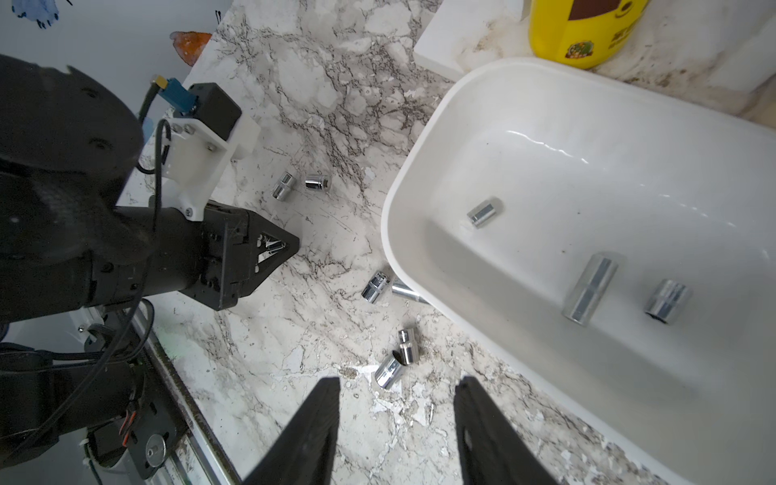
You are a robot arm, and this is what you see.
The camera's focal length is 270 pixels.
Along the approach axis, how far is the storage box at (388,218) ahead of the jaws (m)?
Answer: The storage box at (388,218) is 0.116 metres ahead.
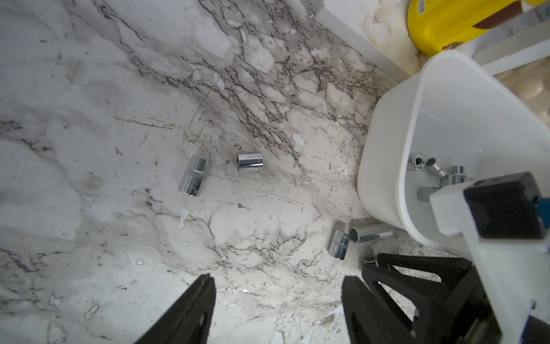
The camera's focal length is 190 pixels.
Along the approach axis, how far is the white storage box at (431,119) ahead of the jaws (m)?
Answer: The white storage box at (431,119) is 0.188 metres ahead.
